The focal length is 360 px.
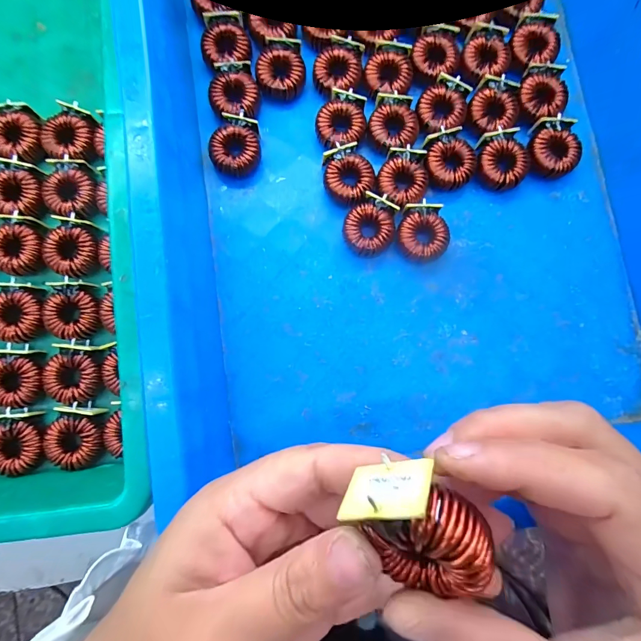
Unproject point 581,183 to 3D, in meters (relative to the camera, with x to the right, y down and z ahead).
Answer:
(0.198, -0.104, 0.275)

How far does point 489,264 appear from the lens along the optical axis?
0.269 m

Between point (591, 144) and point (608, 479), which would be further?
point (591, 144)

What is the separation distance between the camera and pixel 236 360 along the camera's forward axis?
0.255 metres

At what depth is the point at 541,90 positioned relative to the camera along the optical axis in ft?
0.873

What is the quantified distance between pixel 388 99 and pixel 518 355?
0.682 ft

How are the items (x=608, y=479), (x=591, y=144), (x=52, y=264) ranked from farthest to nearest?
1. (x=591, y=144)
2. (x=52, y=264)
3. (x=608, y=479)

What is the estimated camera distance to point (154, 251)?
17.2cm

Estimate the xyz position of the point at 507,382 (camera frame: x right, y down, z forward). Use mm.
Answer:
(133, 44, 258)

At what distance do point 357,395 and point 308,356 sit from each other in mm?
44

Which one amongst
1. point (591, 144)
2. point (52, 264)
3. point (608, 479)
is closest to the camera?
point (608, 479)

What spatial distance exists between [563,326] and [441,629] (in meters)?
0.233

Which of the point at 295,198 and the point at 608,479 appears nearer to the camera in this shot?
the point at 608,479

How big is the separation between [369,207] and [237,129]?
0.358 feet

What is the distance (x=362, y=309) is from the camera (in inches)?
10.41

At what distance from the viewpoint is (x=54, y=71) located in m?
0.284

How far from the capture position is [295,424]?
25.4cm

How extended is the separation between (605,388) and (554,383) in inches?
1.42

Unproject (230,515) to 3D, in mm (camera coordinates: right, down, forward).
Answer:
(-29, 64, 118)

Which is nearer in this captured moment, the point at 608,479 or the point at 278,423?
the point at 608,479

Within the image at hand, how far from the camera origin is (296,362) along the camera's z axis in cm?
26.0

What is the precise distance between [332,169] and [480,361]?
174 millimetres

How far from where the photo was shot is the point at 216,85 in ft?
0.859
